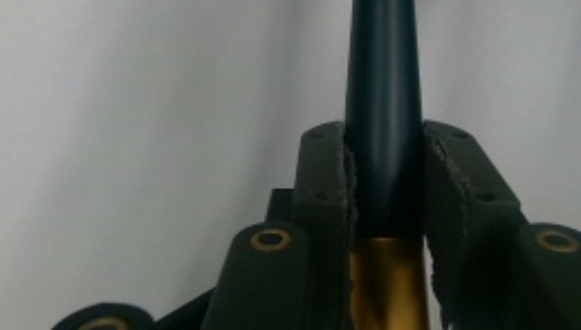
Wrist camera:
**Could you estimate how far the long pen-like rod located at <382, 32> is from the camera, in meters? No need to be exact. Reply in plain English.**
The long pen-like rod located at <382, 32> sits 0.09 m from the camera.

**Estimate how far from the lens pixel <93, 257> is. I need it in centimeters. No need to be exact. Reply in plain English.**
Pixel <93, 257> has a depth from the camera of 17 cm.

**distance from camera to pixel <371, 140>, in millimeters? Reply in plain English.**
The distance from the camera to pixel <371, 140> is 83 mm.

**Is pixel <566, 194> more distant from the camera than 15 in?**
No.

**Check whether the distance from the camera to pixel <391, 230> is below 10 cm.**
Yes.

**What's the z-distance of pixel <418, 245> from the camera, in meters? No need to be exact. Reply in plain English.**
Pixel <418, 245> lies at roughly 0.08 m from the camera.

